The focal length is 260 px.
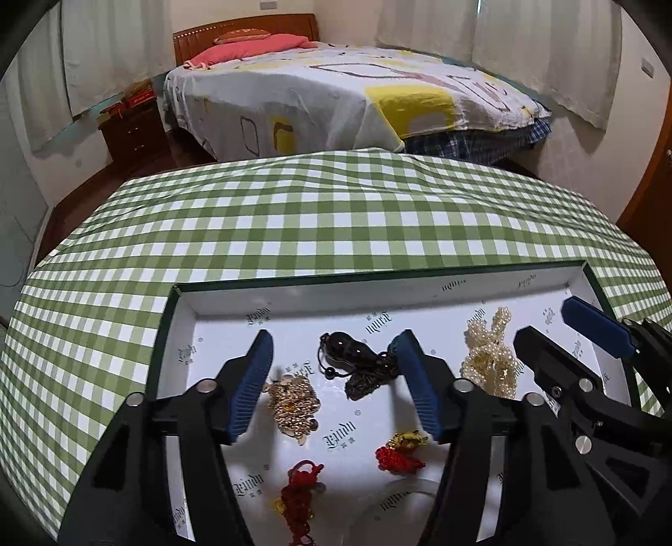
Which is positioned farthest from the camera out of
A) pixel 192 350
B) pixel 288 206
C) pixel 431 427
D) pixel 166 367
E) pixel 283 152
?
pixel 283 152

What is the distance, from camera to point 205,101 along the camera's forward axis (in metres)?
0.742

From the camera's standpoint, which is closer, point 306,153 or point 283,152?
point 306,153

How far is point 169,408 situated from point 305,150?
0.478m

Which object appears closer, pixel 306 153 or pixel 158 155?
pixel 306 153

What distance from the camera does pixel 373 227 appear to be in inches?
8.37

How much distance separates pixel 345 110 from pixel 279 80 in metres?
0.205

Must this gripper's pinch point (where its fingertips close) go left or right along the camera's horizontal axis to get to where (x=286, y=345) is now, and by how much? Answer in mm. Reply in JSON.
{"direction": "left", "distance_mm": 30}

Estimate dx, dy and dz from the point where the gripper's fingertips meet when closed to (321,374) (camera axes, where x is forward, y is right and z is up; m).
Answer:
(0.010, -0.008, -0.024)

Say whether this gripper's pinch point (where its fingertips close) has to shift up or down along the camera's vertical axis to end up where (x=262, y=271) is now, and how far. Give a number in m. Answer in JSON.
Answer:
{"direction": "up", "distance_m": 0.034}

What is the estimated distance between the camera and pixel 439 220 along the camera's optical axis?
8.33 inches

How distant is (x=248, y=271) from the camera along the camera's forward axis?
189 millimetres

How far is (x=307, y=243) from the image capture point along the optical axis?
8.06 inches

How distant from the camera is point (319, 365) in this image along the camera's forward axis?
143 mm

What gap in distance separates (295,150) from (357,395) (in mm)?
481

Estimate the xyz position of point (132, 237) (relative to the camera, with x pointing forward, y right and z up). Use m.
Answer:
(0.212, -0.218, 0.036)

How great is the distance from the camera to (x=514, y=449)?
52 mm

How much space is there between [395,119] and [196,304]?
357 millimetres

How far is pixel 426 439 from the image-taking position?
11.2 cm

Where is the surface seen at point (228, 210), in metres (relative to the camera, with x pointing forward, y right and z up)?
(0.225, -0.102, 0.057)

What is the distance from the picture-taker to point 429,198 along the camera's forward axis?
227mm

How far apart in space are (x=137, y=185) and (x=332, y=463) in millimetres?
468

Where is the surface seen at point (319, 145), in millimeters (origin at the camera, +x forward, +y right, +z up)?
(416, -30, 219)

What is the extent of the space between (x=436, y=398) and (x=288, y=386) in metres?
0.083

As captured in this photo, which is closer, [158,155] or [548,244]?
[548,244]

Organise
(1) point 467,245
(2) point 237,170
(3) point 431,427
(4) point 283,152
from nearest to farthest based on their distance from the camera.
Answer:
(3) point 431,427 < (1) point 467,245 < (2) point 237,170 < (4) point 283,152

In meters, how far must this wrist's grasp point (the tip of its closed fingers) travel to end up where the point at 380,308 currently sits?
0.046
